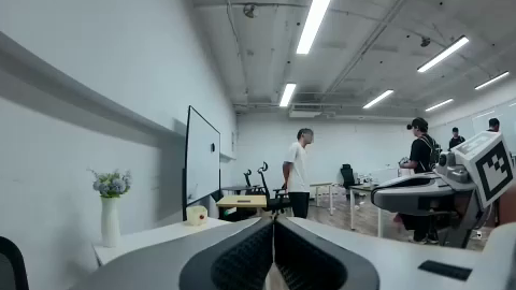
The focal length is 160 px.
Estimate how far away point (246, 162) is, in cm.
504.4
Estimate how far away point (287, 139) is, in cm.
529.9
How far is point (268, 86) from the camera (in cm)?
425.9
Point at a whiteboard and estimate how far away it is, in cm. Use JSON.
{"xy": [202, 158], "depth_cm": 171.2}
